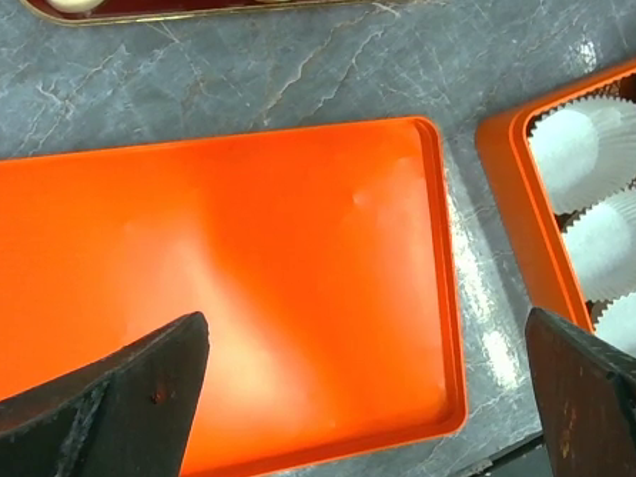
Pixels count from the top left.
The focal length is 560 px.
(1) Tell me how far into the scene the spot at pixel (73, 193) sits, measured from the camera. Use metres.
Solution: 0.323 m or so.
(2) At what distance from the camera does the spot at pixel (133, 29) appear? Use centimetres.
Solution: Around 31.9 cm.
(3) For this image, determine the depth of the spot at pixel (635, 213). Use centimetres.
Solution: That's 34.5 cm.
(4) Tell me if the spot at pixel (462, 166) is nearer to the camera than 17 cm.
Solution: No.
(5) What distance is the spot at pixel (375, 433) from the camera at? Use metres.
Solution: Somewhere near 0.356 m.
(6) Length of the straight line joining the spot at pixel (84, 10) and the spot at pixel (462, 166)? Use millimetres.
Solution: The distance is about 230 mm.
